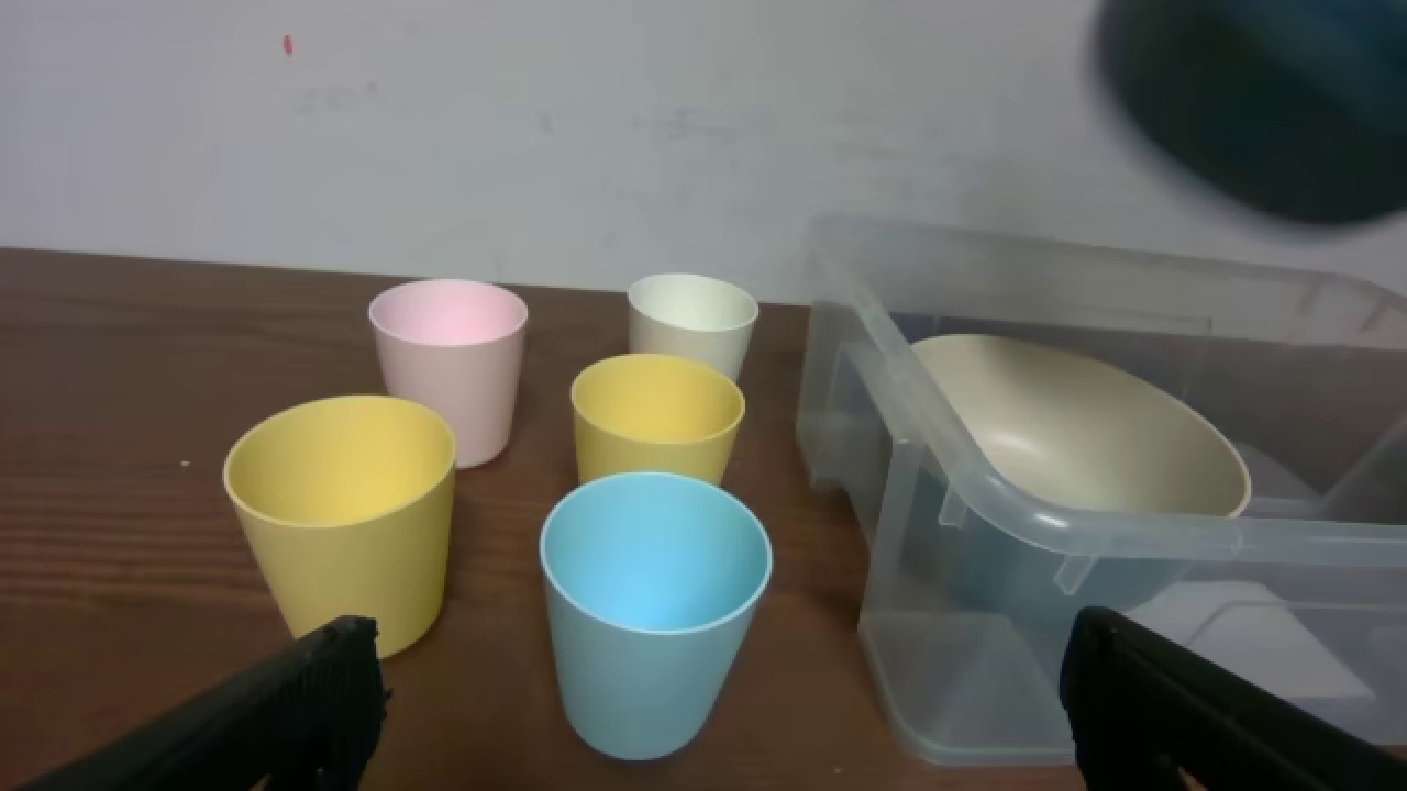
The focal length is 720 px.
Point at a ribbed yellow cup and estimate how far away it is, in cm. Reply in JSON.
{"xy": [339, 471], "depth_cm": 29.2}
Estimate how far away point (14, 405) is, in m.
0.377
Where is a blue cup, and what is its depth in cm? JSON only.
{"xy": [656, 548], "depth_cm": 27.6}
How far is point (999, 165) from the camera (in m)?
0.589
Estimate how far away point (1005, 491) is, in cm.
19.4
